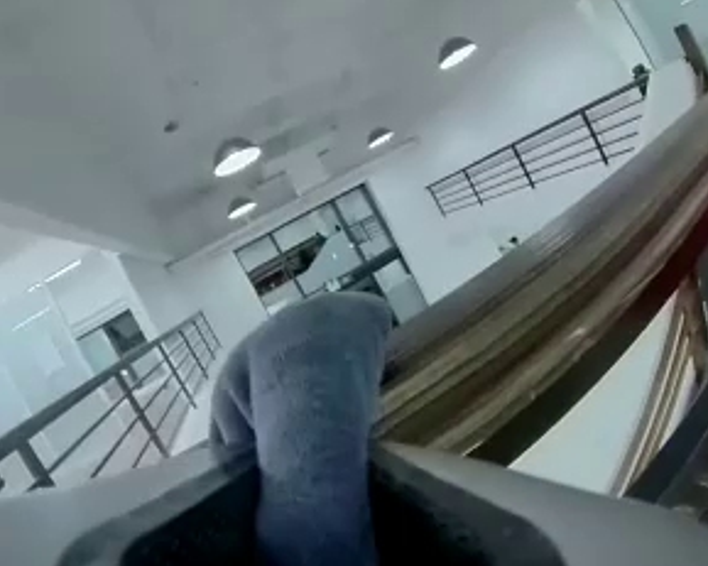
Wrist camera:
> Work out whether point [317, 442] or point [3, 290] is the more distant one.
Point [3, 290].
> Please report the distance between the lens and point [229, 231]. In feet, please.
24.3ft.
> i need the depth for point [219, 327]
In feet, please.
25.0ft.
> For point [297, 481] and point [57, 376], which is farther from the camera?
Point [57, 376].
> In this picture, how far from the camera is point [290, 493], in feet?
0.3ft.
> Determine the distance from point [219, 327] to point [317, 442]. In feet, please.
26.6ft.
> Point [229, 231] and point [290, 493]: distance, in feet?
25.7ft.
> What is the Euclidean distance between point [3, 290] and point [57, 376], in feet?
5.3ft.
